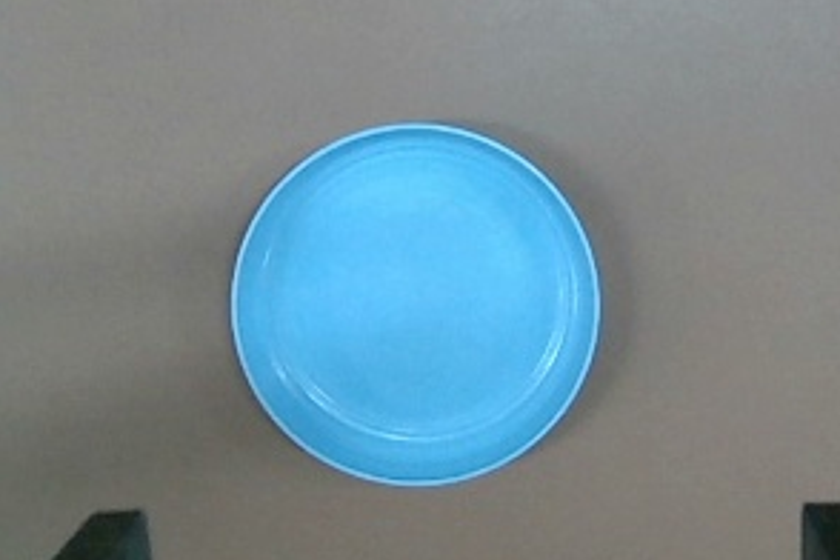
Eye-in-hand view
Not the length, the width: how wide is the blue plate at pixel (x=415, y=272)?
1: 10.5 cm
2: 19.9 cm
2
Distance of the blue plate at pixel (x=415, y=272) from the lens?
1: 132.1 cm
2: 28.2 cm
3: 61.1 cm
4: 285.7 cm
3
